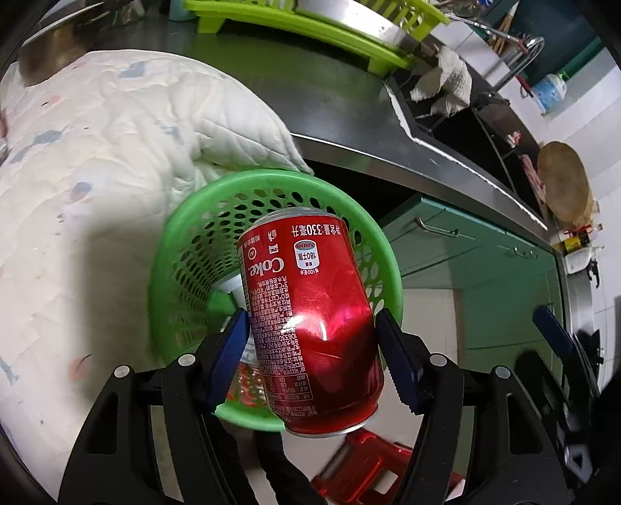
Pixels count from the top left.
Q: How far does the camera sit from the point at (218, 88)?
A: Approximately 17.8 centimeters
Q: Depth of the point at (120, 188) from the viewer?
A: Approximately 12.3 centimeters
Q: So how far away from us is the point at (303, 141) in this picture?
A: Approximately 21.7 centimeters
Q: Find the distance between the point at (476, 276) and the camera.
A: Approximately 87.1 centimeters
